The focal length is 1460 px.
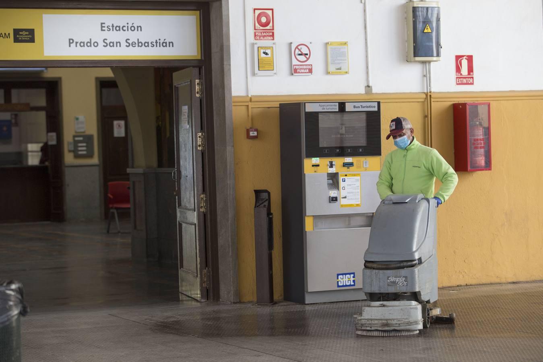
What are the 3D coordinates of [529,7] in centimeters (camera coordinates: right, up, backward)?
(259, 174, -1466)

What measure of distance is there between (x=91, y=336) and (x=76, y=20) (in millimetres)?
3050

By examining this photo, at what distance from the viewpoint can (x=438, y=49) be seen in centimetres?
1401

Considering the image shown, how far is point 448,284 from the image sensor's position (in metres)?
14.3

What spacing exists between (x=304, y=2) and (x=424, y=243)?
142 inches

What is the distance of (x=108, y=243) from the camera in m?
23.9

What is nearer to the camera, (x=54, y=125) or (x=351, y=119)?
(x=351, y=119)

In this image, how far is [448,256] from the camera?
14252 millimetres

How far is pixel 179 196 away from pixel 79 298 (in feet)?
4.71

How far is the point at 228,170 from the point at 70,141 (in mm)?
18174

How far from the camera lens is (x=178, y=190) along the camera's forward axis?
48.4 ft

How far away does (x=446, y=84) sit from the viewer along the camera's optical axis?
14.3m

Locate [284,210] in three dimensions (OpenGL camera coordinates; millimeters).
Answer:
(117, -273, -13273)

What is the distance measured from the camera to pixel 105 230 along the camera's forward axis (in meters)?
27.8

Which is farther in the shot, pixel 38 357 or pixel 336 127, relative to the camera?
pixel 336 127

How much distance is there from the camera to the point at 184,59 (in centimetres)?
1326

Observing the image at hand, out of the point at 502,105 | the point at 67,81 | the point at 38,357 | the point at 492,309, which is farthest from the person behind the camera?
the point at 67,81

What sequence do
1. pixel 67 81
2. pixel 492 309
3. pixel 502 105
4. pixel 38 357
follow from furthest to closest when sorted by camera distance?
pixel 67 81
pixel 502 105
pixel 492 309
pixel 38 357

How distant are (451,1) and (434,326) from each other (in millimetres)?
4272

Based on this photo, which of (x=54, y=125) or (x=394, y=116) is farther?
(x=54, y=125)

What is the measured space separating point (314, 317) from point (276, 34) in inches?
111

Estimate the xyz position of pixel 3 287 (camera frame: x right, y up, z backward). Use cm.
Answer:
(-133, -53, -724)

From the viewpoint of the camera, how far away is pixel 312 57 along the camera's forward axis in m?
13.5
